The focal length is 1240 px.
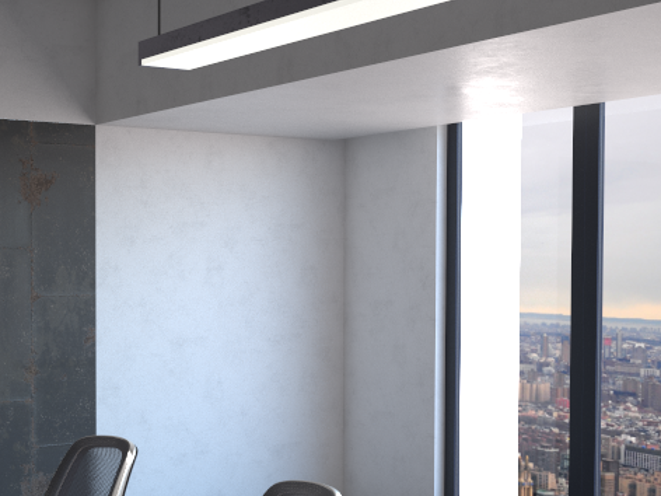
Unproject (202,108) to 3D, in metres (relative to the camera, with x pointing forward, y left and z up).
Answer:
(6.72, 0.69, 0.75)

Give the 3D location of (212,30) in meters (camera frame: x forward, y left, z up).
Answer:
(4.24, 0.40, 0.74)

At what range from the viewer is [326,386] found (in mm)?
8486

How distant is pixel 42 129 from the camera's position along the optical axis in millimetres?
7311

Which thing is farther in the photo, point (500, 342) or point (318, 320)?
point (318, 320)

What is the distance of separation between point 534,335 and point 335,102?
1.84 meters

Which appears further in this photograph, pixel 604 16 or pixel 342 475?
pixel 342 475

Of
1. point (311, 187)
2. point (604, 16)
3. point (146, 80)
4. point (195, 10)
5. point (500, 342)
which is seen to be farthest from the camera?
point (311, 187)

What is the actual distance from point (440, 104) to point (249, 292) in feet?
7.12

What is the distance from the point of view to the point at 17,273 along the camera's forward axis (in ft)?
23.6

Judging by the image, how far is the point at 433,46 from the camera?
4.94 m

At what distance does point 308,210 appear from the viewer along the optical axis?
27.6 feet

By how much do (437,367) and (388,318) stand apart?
55 centimetres

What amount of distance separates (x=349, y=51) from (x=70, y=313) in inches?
113

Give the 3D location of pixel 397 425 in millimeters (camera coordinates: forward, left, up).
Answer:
(8078, -432, -1156)

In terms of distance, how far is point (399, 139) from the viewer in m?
8.09

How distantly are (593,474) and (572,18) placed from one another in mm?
3237

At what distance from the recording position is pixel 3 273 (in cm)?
715

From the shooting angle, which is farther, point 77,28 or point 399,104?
point 77,28

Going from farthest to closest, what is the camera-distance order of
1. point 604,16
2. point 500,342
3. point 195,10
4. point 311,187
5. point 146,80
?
1. point 311,187
2. point 500,342
3. point 146,80
4. point 195,10
5. point 604,16

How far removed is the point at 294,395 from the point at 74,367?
162 centimetres

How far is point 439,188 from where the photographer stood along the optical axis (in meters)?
7.80

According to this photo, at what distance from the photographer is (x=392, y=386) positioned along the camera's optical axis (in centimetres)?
812
